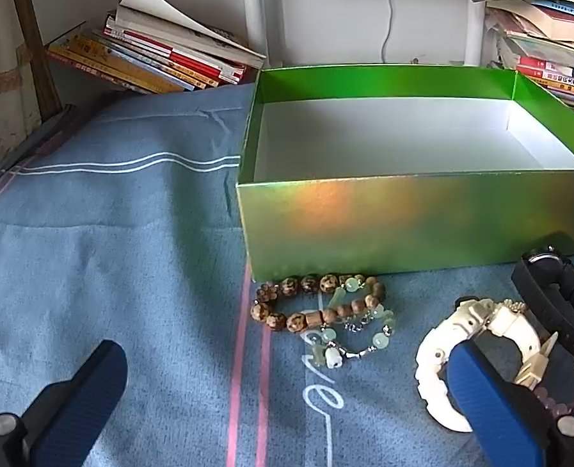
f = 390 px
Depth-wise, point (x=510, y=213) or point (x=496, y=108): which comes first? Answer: point (x=510, y=213)
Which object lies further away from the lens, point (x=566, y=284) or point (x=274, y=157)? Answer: point (x=274, y=157)
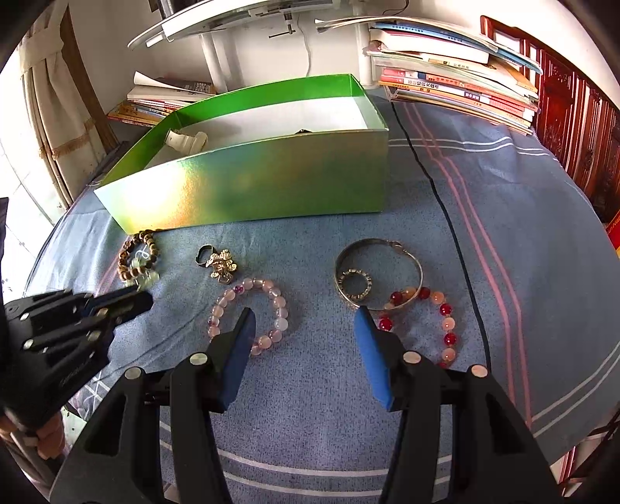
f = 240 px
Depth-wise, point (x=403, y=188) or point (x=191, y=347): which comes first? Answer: point (x=191, y=347)
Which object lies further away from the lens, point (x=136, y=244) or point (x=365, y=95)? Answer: point (x=136, y=244)
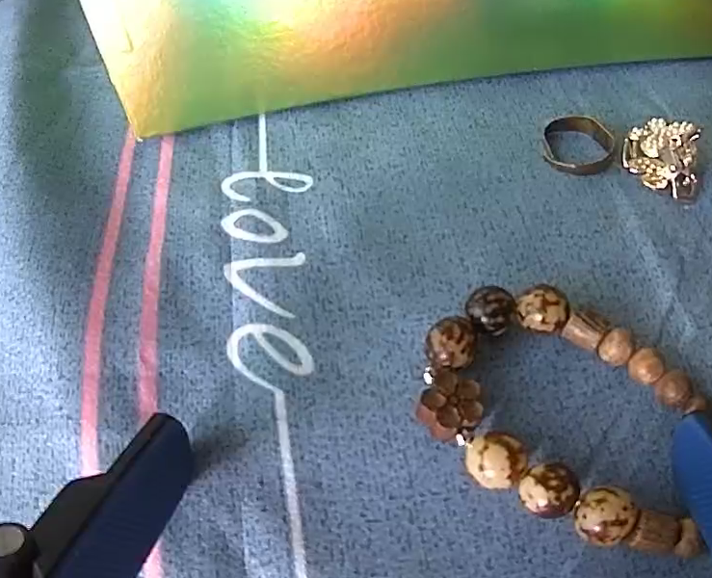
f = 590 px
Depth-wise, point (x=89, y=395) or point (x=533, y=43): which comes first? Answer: point (x=89, y=395)
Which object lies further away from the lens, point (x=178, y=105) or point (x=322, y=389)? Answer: point (x=178, y=105)
